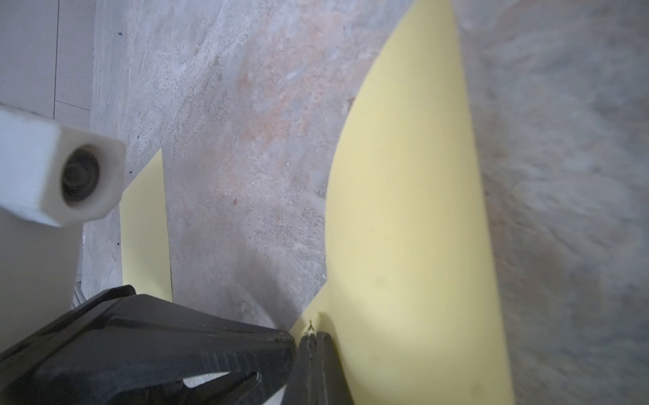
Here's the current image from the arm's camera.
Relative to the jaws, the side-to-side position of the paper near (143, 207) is 18.7 centimetres to the left.
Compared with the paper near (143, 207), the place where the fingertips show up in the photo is lower.
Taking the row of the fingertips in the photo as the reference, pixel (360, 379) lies below it.
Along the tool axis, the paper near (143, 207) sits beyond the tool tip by 15.9 centimetres.
